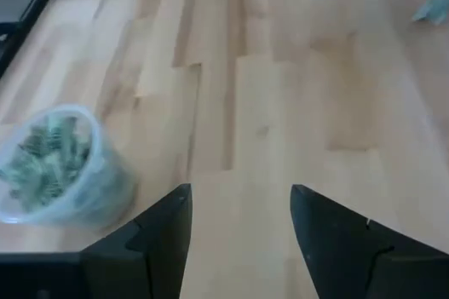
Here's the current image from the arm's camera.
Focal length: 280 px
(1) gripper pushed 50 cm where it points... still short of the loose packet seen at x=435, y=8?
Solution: nope
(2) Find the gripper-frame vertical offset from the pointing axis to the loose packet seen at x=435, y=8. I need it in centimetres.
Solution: 9.7 cm up
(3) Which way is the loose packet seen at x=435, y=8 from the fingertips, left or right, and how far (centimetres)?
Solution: 22.5 cm to the right
